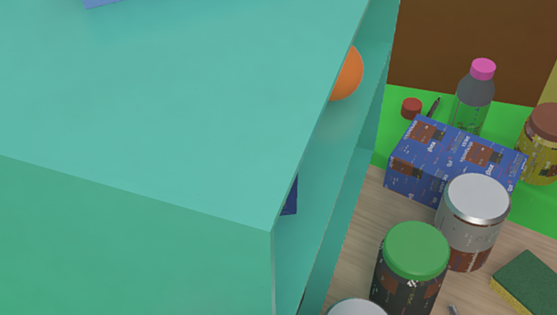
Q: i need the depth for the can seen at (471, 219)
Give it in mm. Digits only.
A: 668
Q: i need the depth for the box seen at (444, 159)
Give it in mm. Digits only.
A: 787
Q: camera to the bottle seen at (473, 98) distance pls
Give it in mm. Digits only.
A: 821
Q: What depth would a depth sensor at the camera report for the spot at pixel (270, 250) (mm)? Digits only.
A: 332
